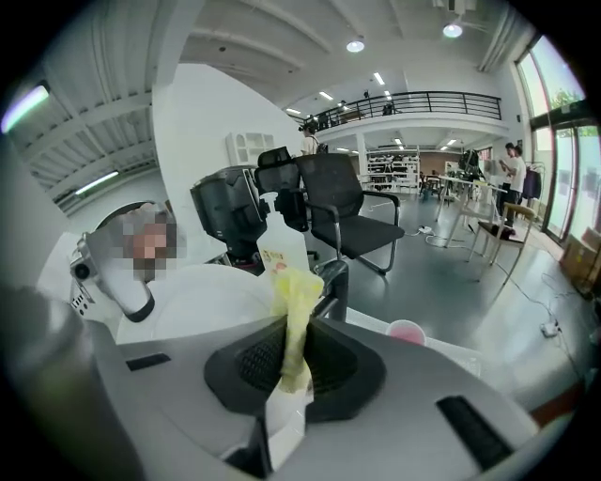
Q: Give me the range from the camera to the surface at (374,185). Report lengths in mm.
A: 4950
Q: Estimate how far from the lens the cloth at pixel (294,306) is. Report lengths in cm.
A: 9
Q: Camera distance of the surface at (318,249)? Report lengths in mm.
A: 1636
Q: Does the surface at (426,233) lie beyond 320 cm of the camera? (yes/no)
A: No.
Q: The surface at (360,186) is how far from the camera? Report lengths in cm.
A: 106
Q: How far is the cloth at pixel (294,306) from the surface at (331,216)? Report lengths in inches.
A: 25
